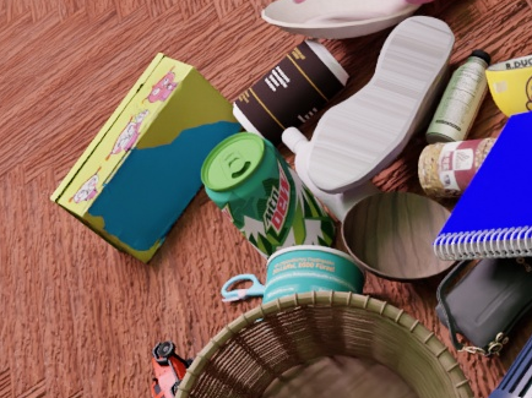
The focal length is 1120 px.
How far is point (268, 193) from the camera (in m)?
1.12
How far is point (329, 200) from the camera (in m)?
1.19
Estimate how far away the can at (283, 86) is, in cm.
130.3
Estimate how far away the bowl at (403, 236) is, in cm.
110.0
